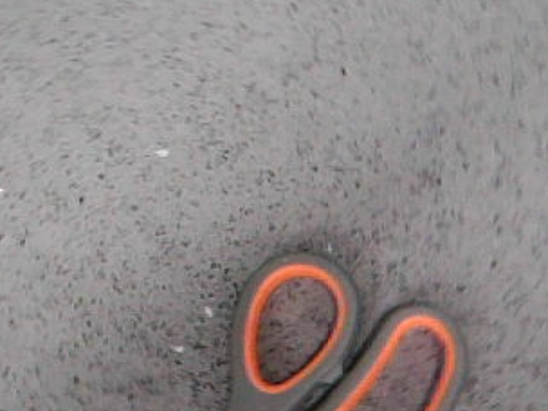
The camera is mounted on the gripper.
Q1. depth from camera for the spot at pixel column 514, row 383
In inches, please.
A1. Around 11 in

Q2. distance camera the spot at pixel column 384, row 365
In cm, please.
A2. Around 29 cm

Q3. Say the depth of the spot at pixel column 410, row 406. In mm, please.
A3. Around 285 mm

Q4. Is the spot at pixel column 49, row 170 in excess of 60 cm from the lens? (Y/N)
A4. N

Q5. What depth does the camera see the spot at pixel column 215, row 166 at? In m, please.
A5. Around 0.32 m

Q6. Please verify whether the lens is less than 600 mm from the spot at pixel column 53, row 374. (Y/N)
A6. Y

